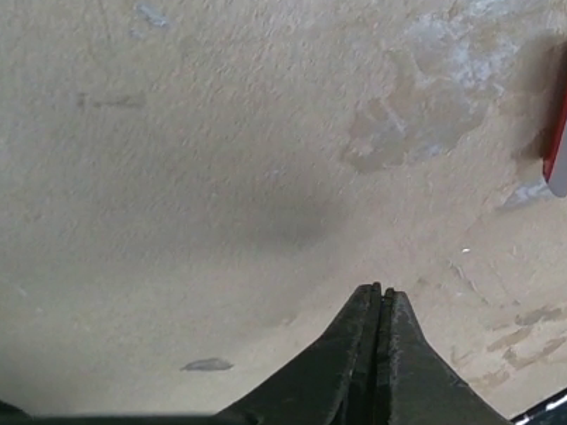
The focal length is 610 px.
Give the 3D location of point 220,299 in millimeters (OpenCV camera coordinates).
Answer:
(-16, 23, 172)

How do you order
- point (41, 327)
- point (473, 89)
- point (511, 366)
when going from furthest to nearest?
point (511, 366) > point (41, 327) > point (473, 89)

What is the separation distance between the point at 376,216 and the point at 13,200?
8.4 centimetres

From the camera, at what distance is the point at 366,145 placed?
14.8 cm

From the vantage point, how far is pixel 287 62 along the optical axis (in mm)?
130

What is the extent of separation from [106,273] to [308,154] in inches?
2.24

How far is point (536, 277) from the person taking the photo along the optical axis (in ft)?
0.66

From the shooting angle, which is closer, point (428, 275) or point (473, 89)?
point (473, 89)

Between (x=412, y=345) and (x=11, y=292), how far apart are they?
99 mm

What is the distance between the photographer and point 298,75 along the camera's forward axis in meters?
0.13

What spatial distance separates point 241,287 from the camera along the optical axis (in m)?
0.17

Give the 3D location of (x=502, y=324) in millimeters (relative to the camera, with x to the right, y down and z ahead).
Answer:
(82, 42, 215)

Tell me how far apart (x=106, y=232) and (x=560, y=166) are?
118 mm

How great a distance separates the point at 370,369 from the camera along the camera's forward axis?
9.3cm

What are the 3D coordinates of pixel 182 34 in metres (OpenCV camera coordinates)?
(-0.019, -0.034, 0.122)

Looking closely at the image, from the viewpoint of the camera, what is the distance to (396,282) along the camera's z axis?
18.5 centimetres

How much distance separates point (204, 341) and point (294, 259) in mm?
37

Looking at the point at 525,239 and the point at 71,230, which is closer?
the point at 71,230

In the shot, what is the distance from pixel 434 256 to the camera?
0.18 metres

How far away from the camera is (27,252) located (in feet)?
0.49

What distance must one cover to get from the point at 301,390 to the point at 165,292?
0.09 metres

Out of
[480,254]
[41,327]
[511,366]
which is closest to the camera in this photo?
[41,327]

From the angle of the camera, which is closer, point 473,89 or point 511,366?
point 473,89
